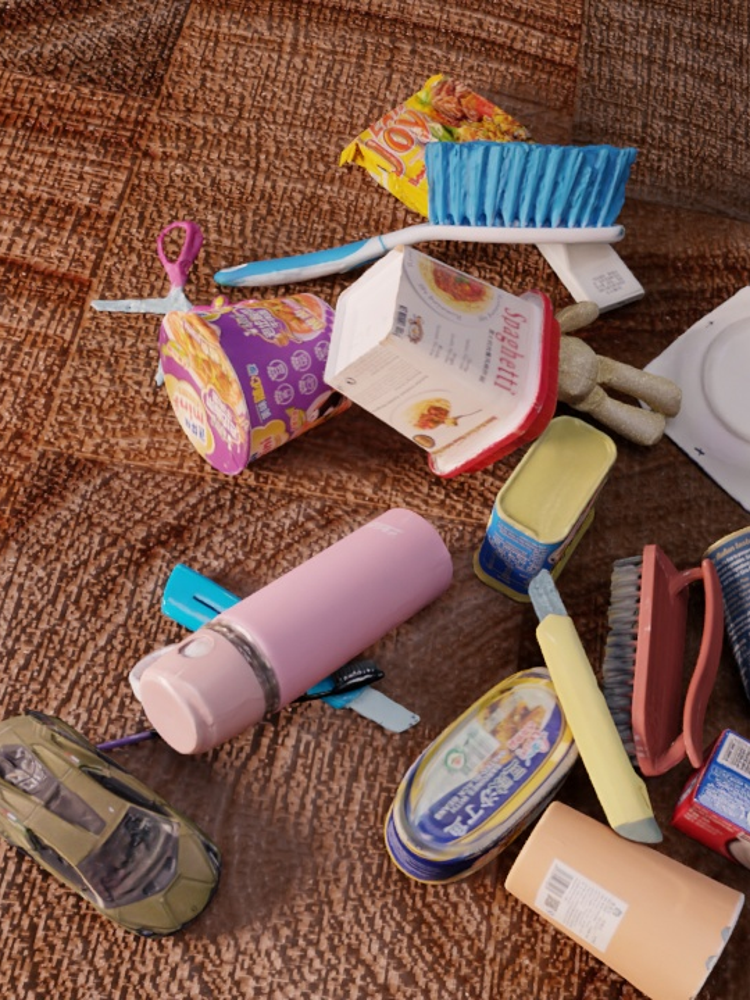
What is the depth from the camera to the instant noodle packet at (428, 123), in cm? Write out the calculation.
Edge pixels: (339, 162), (530, 138)
True size parallel to the image plane ≈ 15.4 cm
Size in the image = sqrt((530 - 339)^2 + (162 - 138)^2) = 193 px
Focal length ≈ 1270 px
Depth = focal length * true size / size in the image = 1270 * 15.4 / 193 = 101.3 cm
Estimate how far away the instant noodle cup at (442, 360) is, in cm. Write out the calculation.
Edge pixels: (326, 362), (559, 360)
True size parallel to the image plane ≈ 15.2 cm
Size in the image = sqrt((559 - 326)^2 + (362 - 360)^2) = 233 px
Depth = focal length * true size / size in the image = 1270 * 15.2 / 233 = 82.8 cm
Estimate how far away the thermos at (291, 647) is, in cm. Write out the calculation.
Edge pixels: (151, 724), (446, 545)
True size parallel to the image plane ≈ 20.7 cm
Size in the image = sqrt((446 - 151)^2 + (724 - 545)^2) = 345 px
Depth = focal length * true size / size in the image = 1270 * 20.7 / 345 = 76.2 cm
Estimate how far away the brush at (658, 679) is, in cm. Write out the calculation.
Edge pixels: (668, 557), (645, 776)
True size parallel to the image plane ≈ 14.0 cm
Size in the image = sqrt((668 - 645)^2 + (776 - 557)^2) = 220 px
Depth = focal length * true size / size in the image = 1270 * 14.0 / 220 = 80.8 cm
